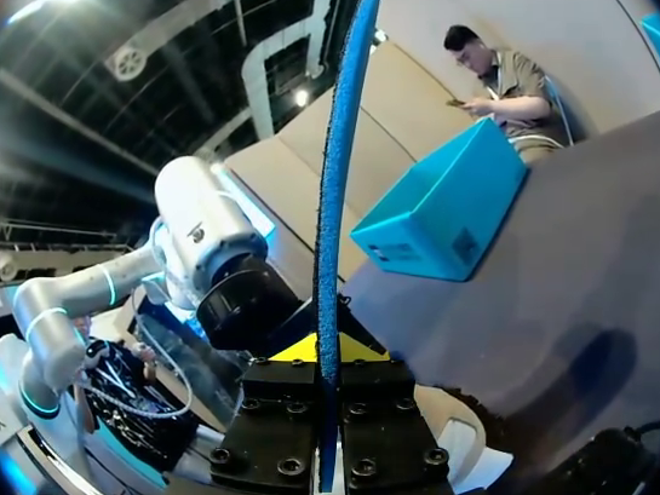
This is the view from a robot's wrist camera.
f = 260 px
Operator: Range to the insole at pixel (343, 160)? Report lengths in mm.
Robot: That's 72 millimeters.
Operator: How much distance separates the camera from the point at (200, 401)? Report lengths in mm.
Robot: I'd say 1980 millimeters.
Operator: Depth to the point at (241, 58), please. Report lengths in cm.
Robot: It's 367.7 centimeters away.
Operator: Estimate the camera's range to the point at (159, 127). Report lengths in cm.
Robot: About 357.4 centimeters.
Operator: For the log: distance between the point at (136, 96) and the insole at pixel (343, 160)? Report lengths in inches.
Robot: That's roughly 187.6 inches.
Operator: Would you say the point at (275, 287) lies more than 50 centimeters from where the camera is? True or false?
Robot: false
